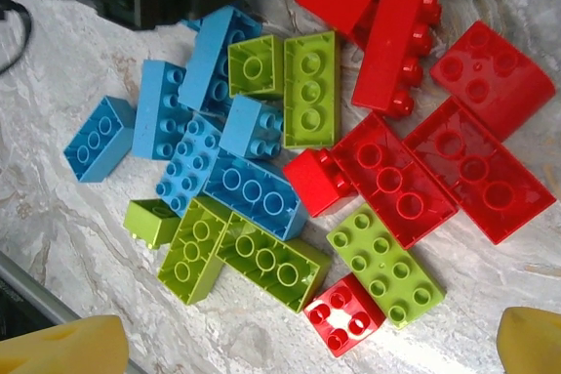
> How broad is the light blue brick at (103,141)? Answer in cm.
3.7
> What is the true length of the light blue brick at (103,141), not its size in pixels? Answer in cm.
7.0
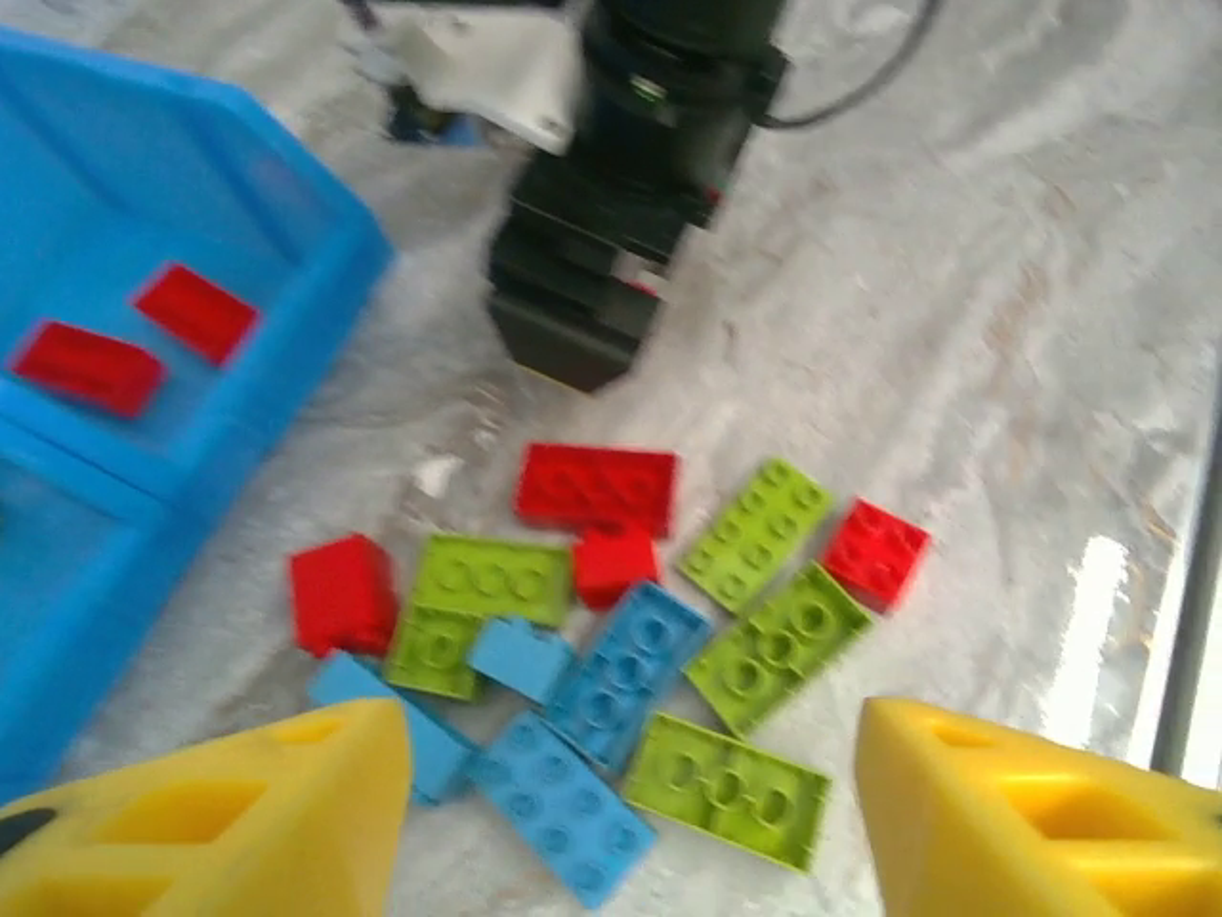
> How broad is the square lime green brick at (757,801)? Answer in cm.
3.1
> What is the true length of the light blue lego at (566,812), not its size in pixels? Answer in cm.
6.2
